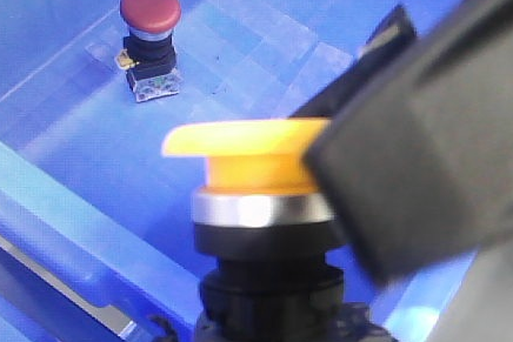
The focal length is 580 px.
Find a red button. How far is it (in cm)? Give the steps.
Location: (151, 12)
Opposite edges: (120, 11), (180, 11)
Apparent size = 180 - 120 = 60 px
Actual size ~ 3.9 cm
Distance = focal length * actual size / apparent size = 580 * 3.9 / 60 = 37.7 cm
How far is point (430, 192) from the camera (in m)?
0.092
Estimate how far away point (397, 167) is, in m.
0.092
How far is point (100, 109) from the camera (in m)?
0.426
